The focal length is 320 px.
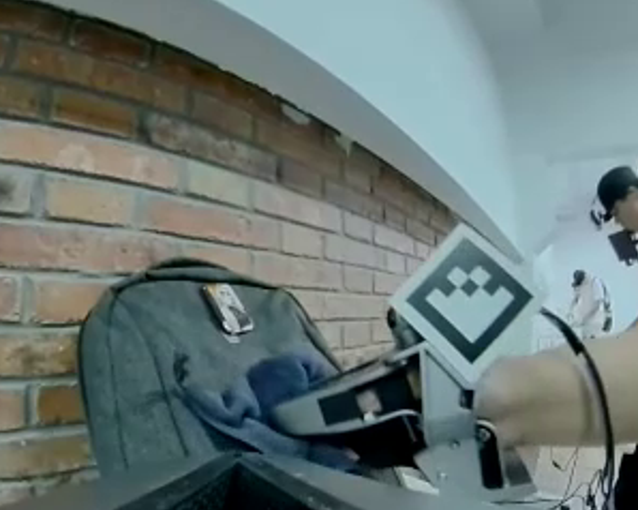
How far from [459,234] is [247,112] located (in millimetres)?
435

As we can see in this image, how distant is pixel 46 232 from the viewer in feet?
0.858

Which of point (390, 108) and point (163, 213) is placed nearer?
point (163, 213)

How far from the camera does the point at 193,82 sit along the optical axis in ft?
1.412

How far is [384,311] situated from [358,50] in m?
0.554

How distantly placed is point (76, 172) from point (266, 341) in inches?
11.51

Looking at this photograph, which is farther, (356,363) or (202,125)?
(356,363)

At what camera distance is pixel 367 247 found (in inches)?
29.45

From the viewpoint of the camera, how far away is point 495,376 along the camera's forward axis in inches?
7.51

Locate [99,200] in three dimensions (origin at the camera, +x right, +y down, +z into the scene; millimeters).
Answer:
(-246, -71, 313)

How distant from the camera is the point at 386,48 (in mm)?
603

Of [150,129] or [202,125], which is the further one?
[202,125]

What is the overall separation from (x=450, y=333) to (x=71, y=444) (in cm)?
38.3

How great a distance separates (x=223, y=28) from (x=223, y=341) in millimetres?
374

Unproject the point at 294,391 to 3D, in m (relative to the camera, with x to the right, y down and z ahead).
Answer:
(-0.015, 0.097, 0.218)

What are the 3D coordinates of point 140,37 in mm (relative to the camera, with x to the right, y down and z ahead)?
(-227, -317, 367)

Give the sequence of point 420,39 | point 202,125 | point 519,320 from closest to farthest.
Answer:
1. point 519,320
2. point 202,125
3. point 420,39

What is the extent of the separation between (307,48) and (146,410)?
470 millimetres

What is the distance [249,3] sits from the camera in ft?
1.117

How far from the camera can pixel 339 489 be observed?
0.257 feet

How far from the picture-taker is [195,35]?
0.354m

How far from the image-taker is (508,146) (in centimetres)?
161.8

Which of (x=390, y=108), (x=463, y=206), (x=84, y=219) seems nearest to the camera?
(x=84, y=219)
